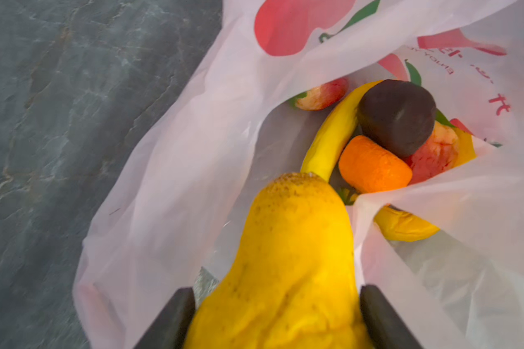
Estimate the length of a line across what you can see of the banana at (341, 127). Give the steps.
Real size ~ 2.6 cm
Edge pixels: (326, 119), (352, 133)
Apparent size = sqrt((352 - 326)**2 + (133 - 119)**2) = 30 px
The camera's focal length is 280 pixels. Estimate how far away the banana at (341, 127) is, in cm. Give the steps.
Depth = focal length * real size / apparent size = 280 * 2.6 / 30 = 24.3 cm
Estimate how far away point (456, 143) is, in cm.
24.3
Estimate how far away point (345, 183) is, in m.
0.254
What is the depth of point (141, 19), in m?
0.269
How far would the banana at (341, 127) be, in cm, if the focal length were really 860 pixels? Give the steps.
Depth = focal length * real size / apparent size = 860 * 2.6 / 30 = 74.5 cm
